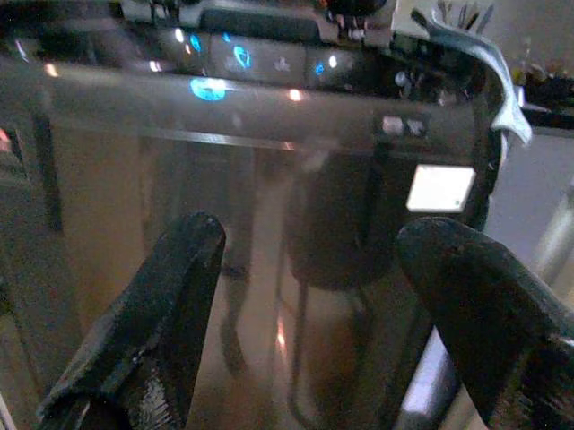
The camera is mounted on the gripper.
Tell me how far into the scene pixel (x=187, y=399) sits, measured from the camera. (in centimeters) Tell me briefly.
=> I'd estimate 7.2 cm.
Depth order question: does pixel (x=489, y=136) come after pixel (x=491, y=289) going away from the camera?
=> yes
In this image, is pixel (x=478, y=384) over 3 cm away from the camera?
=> yes
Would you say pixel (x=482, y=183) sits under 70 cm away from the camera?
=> yes
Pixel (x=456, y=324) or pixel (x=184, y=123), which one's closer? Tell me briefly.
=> Pixel (x=456, y=324) is nearer the lens.
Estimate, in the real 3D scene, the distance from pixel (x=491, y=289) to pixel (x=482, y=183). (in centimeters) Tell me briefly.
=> Roughly 32.5 cm.
